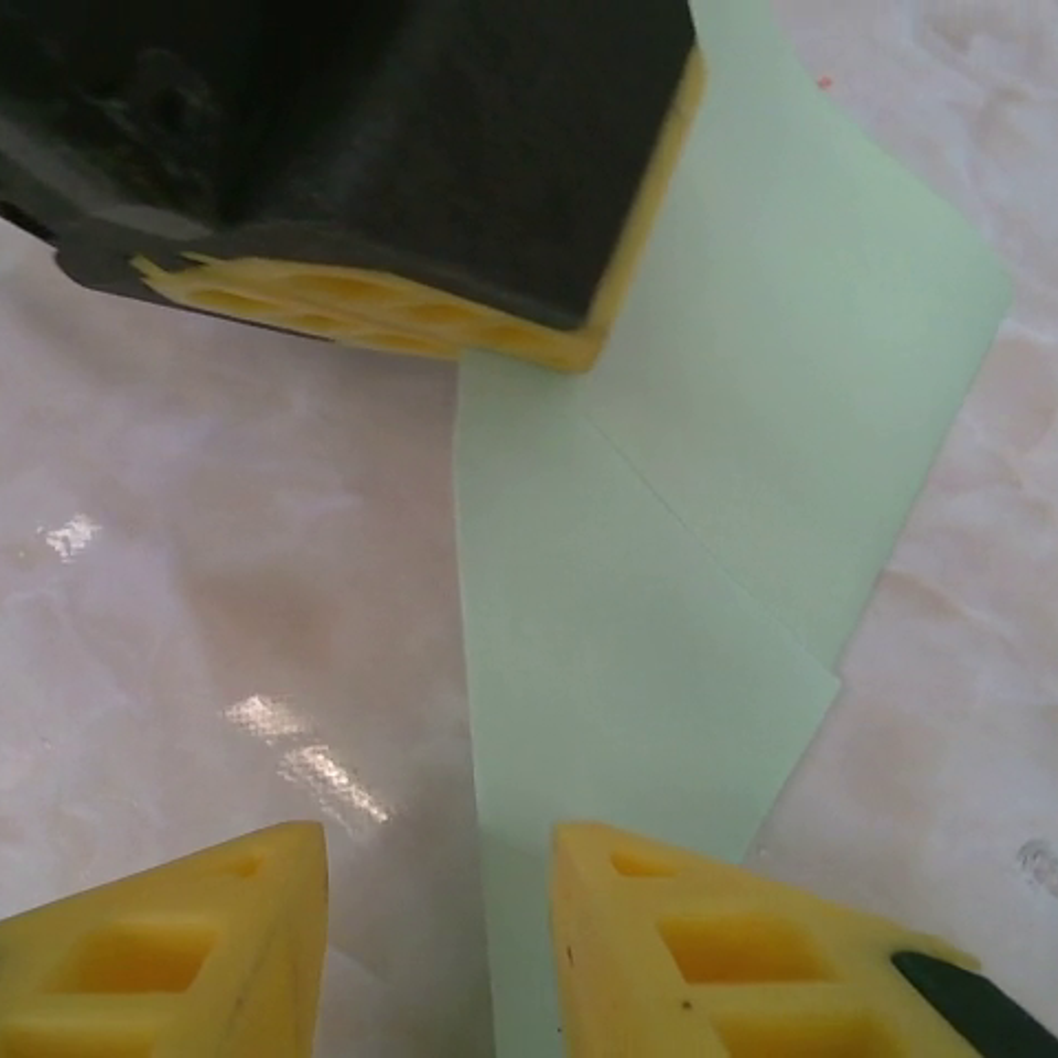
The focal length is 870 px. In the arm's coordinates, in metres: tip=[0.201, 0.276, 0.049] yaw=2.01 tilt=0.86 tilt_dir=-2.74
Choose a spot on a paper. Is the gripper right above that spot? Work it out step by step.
Paper: pixel (682, 516)
Where the gripper would land: (427, 879)
Error right in the picture: about 0.046 m
Error up in the picture: about 0.061 m
Picture right, in the arm's axes = (cos(yaw), sin(yaw)) = (cos(2.01), sin(2.01)) = (-0.425, 0.905)
Picture up, in the arm's axes = (-sin(yaw), cos(yaw)) = (-0.905, -0.425)
Move = error right * picture right + error up * picture up = 0.046 * (-0.425, 0.905) + 0.061 * (-0.905, -0.425) = (-0.075, 0.016) m
Goal = tip + move = (0.201, 0.276) + (-0.075, 0.016) = (0.126, 0.292) m
Length of the move = sqrt((-0.075)^2 + 0.016^2) = 0.077 m
Lined up (within 0.02 m)? 0.077 >= 0.02, so no
